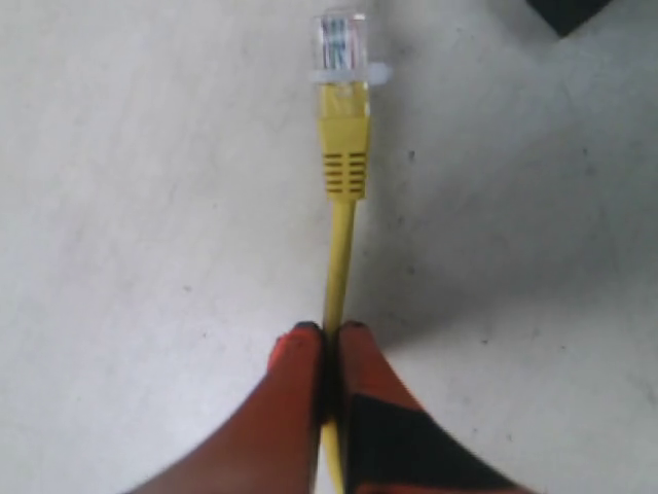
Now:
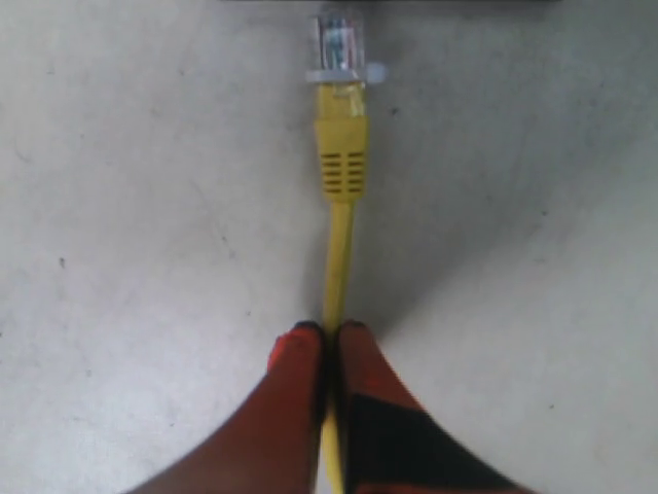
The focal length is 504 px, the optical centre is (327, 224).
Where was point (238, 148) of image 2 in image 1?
[628, 52]
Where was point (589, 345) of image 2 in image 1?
out of view
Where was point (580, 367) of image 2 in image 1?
out of view
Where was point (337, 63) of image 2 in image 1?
moved
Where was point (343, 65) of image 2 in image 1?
moved
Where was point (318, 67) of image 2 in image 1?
moved
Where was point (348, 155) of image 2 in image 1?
moved
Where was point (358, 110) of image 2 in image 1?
moved
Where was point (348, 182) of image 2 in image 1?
moved
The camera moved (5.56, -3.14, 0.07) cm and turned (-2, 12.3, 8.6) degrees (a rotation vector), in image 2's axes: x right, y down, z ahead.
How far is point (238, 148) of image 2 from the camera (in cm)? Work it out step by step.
In image 1: (628, 52)
Lens distortion: small
Corrected for the turn = (628, 52) rotated by (2, -12.3, -8.6) degrees = (472, 16)
Disparity in x = 472 - 238 = 234 px
Pixels from centre = 472 - 327 = 145 px
Depth = (focal length · move right - pixels from centre · move ahead) / disparity = (504 · 5.56 - 145 · 0.07) / 234 = (2802.24 - 10.15) / 234 = 2792.09 / 234 = 11.9 cm
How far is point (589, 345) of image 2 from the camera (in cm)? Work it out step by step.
In image 1: out of view, so can't triangulate
Depth by eye ≈ 13.5 cm
